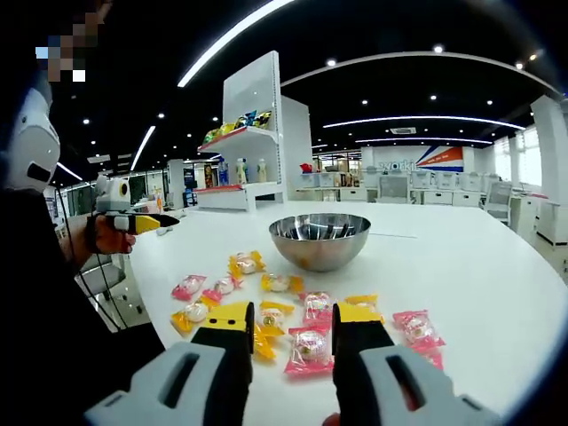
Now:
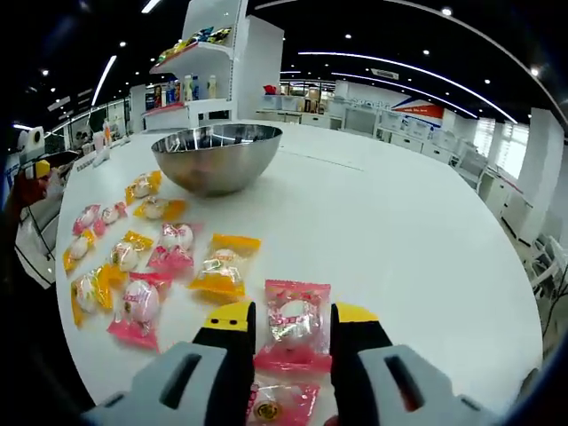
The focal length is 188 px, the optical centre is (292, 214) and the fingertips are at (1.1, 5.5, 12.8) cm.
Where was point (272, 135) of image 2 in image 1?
[361, 223]
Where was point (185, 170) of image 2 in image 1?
[307, 255]
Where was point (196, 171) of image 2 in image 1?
[316, 255]
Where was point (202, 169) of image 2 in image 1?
[322, 254]
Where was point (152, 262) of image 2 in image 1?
[306, 319]
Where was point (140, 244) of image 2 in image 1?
[281, 310]
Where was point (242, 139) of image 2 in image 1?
[334, 227]
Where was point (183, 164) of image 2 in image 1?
[305, 250]
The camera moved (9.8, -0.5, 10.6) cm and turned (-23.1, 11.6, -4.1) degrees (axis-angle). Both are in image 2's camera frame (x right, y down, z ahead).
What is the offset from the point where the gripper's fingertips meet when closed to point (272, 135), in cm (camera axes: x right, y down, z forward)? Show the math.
Match in image 1: (361, 223)
Lens distortion: too large to triangulate
Depth by eye: about 27.1 cm
Right of the camera: about -3.0 cm
Down from the camera: about -12.2 cm
From the fingertips = (right, down, depth) - fingertips = (-3.0, -12.2, 27.1) - (1.1, 5.5, 12.8) = (-4.1, -17.7, 14.3) cm
Between the fingers? no
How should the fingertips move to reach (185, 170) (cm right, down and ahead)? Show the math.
Match in image 1: (307, 255)
Lens distortion: too large to triangulate
Depth by eye: about 18.4 cm
Right of the camera: about -12.2 cm
Down from the camera: about -4.9 cm
From the fingertips = (right, down, depth) - fingertips = (-12.2, -4.9, 18.4) - (1.1, 5.5, 12.8) = (-13.3, -10.4, 5.6) cm
Between the fingers? no
